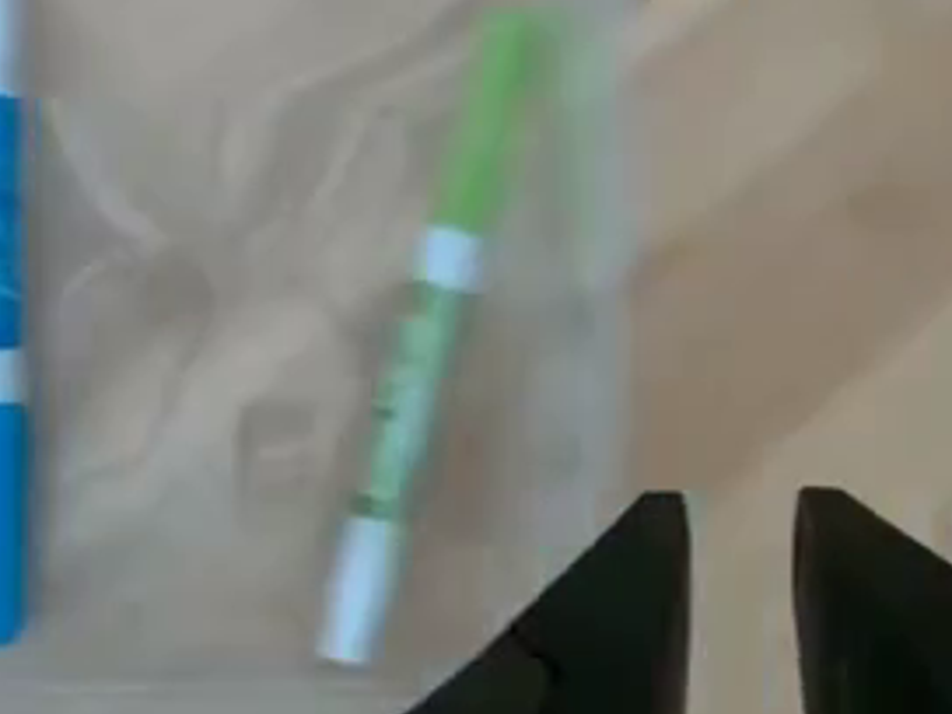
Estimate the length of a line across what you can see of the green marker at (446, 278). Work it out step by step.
Actual size: about 14.4 cm
Endpoints: (336, 663), (525, 8)
Size in the image = sqrt((525 - 336)^2 + (663 - 8)^2) = 682 px
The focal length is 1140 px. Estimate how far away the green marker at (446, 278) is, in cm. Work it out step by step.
Distance from the camera = focal length * actual size / size in the image = 1140 * 14.4 / 682 = 24.1 cm
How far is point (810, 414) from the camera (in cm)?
25.5
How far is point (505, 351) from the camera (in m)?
0.244
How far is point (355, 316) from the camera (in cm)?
23.9
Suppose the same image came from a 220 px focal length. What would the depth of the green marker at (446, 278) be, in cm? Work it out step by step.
Distance from the camera = focal length * actual size / size in the image = 220 * 14.4 / 682 = 4.6 cm
